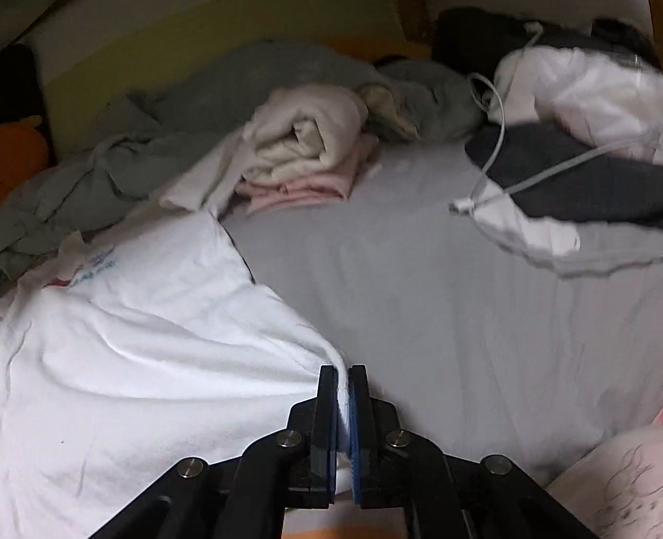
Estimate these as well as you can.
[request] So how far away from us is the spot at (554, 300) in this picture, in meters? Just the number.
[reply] 0.167
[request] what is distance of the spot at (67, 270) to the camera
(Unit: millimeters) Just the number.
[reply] 422
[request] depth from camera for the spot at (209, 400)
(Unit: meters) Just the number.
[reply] 0.174
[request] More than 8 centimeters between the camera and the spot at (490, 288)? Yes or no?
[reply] yes
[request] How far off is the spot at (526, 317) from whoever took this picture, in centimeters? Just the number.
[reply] 16.4
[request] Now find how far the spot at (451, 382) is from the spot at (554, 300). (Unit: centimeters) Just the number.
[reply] 9.0
